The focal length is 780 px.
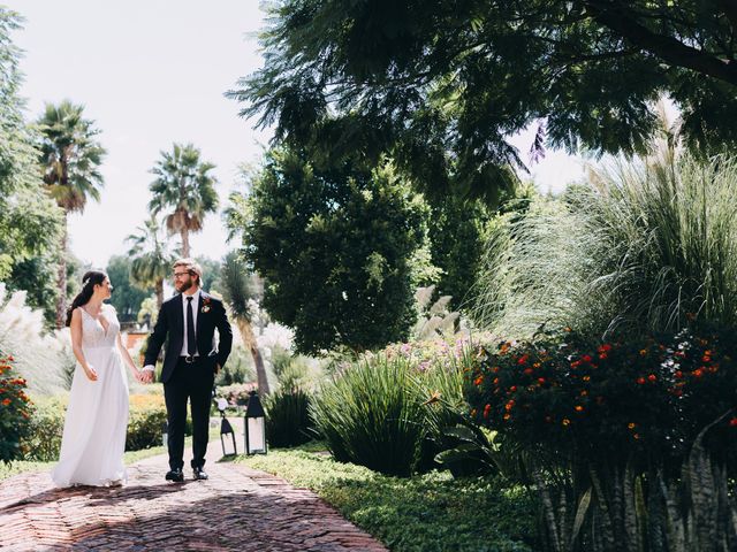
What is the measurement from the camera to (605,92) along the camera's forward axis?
20.7 feet

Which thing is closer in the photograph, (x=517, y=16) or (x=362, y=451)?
(x=517, y=16)

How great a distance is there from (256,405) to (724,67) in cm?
602

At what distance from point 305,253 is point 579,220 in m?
14.1

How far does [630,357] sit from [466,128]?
9.18 ft

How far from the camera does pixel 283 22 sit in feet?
20.2

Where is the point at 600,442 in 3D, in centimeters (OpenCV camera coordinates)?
(138, 99, 462)

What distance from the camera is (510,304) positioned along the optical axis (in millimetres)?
7617

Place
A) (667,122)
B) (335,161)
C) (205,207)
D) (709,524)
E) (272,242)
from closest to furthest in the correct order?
(709,524) → (335,161) → (667,122) → (272,242) → (205,207)

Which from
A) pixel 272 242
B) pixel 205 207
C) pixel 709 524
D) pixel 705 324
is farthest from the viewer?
pixel 205 207

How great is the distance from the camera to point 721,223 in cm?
668

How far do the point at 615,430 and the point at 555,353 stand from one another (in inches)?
28.3

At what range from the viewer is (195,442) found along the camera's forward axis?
706cm

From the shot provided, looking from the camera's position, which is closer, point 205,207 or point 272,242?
point 272,242

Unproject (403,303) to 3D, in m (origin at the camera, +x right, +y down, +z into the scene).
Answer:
(0.98, 0.76, 21.77)

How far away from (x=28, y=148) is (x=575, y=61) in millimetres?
16729

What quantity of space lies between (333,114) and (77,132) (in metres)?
30.0

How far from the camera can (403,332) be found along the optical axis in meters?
21.9

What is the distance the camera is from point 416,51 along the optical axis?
568 centimetres

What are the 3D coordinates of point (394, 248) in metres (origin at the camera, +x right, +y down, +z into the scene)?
(0.72, -0.75, 21.59)

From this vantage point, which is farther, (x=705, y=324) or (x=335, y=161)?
(x=335, y=161)

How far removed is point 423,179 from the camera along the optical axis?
7.24 meters

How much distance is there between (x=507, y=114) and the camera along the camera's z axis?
6746 millimetres
